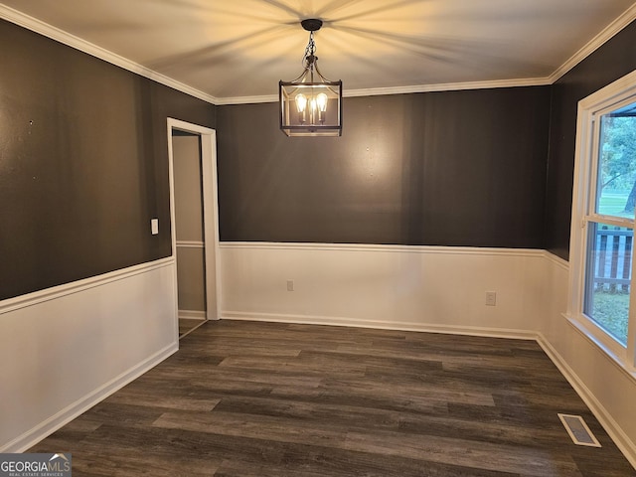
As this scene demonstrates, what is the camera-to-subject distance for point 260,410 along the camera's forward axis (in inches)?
110

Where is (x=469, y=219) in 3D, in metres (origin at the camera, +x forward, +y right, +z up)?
(4.12, 1.49, 0.19)

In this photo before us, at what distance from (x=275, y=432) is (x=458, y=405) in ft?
4.08

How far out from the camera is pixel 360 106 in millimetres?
4258

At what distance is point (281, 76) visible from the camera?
3699 millimetres

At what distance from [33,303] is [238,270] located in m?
2.44

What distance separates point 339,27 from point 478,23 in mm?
835

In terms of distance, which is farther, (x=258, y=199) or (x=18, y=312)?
(x=258, y=199)

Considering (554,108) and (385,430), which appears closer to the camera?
(385,430)

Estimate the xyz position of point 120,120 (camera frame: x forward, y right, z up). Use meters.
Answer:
(3.18, -1.50, 0.89)

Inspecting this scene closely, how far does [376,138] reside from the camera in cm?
424

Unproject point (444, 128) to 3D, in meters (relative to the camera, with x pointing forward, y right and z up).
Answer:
(4.09, 1.24, 1.07)

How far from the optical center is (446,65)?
11.1 feet

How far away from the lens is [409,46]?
293 centimetres

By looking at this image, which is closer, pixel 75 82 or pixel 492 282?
pixel 75 82

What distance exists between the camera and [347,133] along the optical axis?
4.30 metres

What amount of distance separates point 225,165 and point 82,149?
1.93 meters

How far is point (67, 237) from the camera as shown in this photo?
2701 millimetres

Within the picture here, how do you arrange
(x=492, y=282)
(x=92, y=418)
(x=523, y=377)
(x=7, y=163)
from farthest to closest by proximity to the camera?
1. (x=492, y=282)
2. (x=523, y=377)
3. (x=92, y=418)
4. (x=7, y=163)

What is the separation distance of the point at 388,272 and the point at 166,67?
279 cm

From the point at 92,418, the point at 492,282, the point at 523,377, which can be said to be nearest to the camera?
the point at 92,418

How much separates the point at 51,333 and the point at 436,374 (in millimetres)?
2737

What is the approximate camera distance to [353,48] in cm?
297
